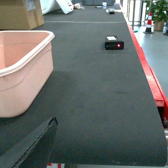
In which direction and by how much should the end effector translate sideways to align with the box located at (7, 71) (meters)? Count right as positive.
-0.202
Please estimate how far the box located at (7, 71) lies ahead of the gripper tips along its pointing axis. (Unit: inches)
8.0
